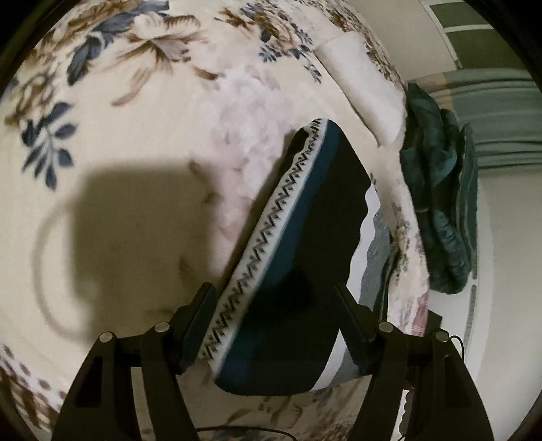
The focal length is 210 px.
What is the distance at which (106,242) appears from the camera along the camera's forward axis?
103 millimetres

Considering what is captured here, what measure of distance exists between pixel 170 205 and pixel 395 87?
628 millimetres

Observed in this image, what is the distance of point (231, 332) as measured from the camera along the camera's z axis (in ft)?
0.40

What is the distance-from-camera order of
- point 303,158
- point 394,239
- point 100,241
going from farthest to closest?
point 394,239, point 303,158, point 100,241

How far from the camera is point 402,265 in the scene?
1.624ft

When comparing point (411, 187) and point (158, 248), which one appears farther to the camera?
point (411, 187)

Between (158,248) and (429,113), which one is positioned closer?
(158,248)

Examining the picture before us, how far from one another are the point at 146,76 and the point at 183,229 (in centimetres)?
13.5

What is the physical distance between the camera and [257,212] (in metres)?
0.18

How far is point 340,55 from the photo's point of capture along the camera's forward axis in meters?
0.28

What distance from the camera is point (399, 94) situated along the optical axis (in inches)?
16.46

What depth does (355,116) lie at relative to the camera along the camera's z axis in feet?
1.09

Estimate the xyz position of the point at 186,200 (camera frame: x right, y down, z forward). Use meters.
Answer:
(-0.063, -0.019, 0.141)

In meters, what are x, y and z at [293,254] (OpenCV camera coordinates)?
(0.015, 0.020, 0.150)

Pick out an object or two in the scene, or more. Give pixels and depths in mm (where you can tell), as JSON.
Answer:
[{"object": "dark green blanket", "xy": [441, 204], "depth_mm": 522}, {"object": "small dark teal garment", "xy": [305, 243]}, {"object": "floral bedspread", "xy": [136, 136], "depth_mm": 115}, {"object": "white pillow", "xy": [359, 81], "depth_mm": 308}]

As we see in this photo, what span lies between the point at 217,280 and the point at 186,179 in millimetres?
80

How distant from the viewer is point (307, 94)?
0.24 m
